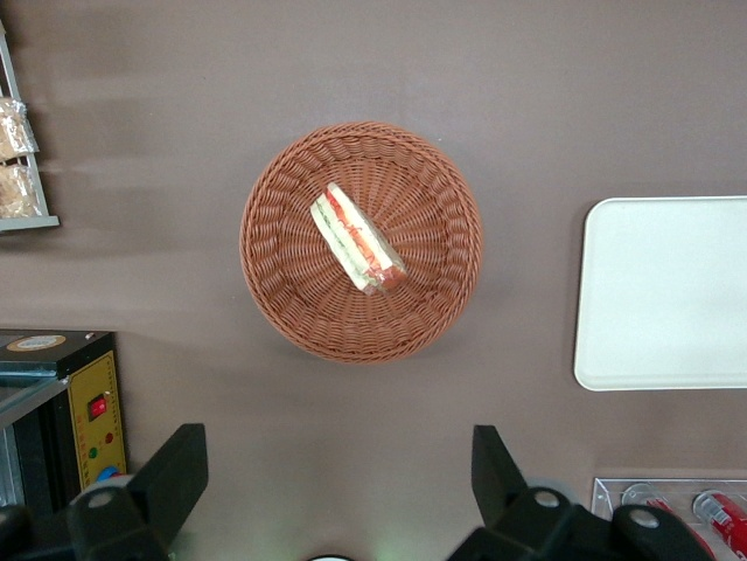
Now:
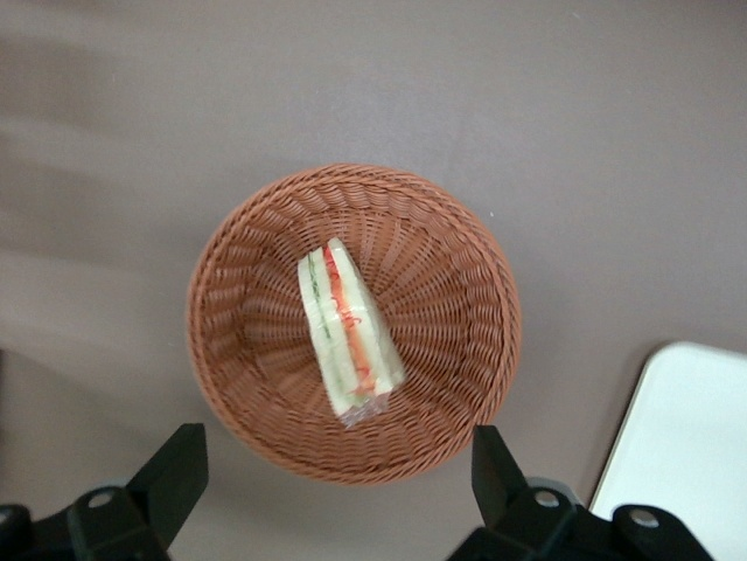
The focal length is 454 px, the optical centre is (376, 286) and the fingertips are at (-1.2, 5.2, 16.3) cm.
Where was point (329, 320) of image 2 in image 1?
[340, 235]
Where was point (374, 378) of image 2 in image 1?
[379, 260]
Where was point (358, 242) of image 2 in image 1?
[349, 183]
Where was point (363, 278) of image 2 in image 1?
[358, 206]
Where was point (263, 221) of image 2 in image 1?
[278, 183]
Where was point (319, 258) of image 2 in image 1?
[323, 200]
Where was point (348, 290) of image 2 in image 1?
[348, 212]
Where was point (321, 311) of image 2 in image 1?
[333, 231]
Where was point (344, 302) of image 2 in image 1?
[347, 219]
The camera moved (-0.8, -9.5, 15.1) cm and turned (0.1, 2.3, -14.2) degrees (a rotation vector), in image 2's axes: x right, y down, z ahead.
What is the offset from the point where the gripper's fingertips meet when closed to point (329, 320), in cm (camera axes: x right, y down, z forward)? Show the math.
In image 1: (340, 235)
Lens distortion: small
Corrected for the turn = (340, 235) rotated by (-0.1, -2.3, 14.2) degrees = (335, 226)
Shift in y = 226 - 320 = -94 px
Pixels from centre = 226 - 286 = -60 px
Depth = (focal length * move down - pixels from centre * move ahead) / shift = (454 * (-9.5) - (-60) * 15.1) / (-94) = (-4313 - (-906)) / (-94) = -3407 / (-94) = 36.2 cm
Right of the camera = (x - centre x) * depth / focal length = (329 - 376) * 36.2 / 454 = -3.7 cm
Down from the camera = (y - centre y) * depth / focal length = (320 - 286) * 36.2 / 454 = 2.7 cm
From the fingertips = (right, down, depth) - fingertips = (-3.7, 2.7, 36.2) - (-1.2, 5.2, 16.3) = (-2.5, -2.5, 19.9) cm
Is that point where the fingertips would close? no
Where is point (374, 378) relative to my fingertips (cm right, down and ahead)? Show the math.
In image 1: (379, 260)
Lens distortion: small
Corrected for the turn = (379, 260) rotated by (-0.1, -2.3, 14.2) degrees = (367, 260)
Shift in y = 260 - 378 = -118 px
Pixels from centre = 260 - 286 = -26 px
Depth = (focal length * move down - pixels from centre * move ahead) / shift = (454 * (-9.5) - (-26) * 15.1) / (-118) = (-4313 - (-392.6)) / (-118) = -3920.4 / (-118) = 33.2 cm
Right of the camera = (x - centre x) * depth / focal length = (374 - 376) * 33.2 / 454 = -0.1 cm
Down from the camera = (y - centre y) * depth / focal length = (378 - 286) * 33.2 / 454 = 6.7 cm
From the fingertips = (right, down, depth) - fingertips = (-0.1, 6.7, 33.2) - (-1.2, 5.2, 16.3) = (1.1, 1.5, 16.9) cm
Is that point where the fingertips would close? no
